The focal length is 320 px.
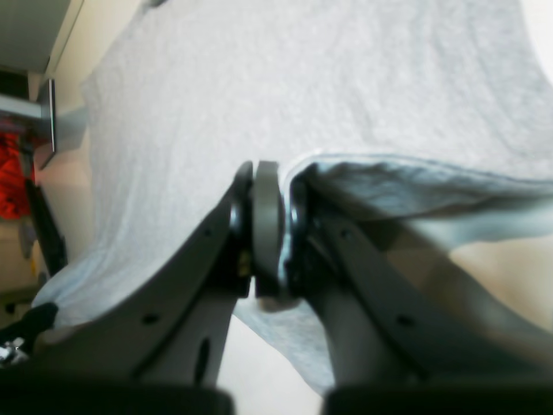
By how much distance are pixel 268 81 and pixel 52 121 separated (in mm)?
868

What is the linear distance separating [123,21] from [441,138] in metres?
0.550

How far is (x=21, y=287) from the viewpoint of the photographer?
285.2cm

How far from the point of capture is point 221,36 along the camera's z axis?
1.064ft

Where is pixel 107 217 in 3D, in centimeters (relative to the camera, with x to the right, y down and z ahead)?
(-30.1, 1.8, 56.4)

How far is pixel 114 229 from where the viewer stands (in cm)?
53.3

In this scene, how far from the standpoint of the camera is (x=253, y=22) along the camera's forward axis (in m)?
0.289

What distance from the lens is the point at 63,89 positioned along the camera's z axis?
2.677ft

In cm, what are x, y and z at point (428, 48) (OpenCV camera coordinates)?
(9.0, -9.4, 18.6)

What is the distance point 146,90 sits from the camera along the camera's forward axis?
453 mm

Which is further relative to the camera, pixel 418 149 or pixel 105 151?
pixel 105 151

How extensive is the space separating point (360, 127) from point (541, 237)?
120mm

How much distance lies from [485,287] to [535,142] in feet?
0.249

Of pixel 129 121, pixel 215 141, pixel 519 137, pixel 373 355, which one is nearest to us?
pixel 373 355

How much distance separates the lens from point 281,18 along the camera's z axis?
0.265 meters

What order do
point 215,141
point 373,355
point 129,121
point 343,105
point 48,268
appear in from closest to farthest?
1. point 373,355
2. point 343,105
3. point 215,141
4. point 129,121
5. point 48,268

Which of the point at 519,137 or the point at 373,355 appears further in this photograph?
the point at 519,137

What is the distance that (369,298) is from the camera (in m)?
0.063

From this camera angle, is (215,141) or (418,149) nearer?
(418,149)

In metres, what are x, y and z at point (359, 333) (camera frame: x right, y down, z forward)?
(0.017, 0.026, 0.066)

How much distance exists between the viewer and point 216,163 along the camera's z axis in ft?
1.103

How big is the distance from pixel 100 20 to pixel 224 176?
0.511 meters

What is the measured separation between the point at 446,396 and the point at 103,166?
25.34 inches
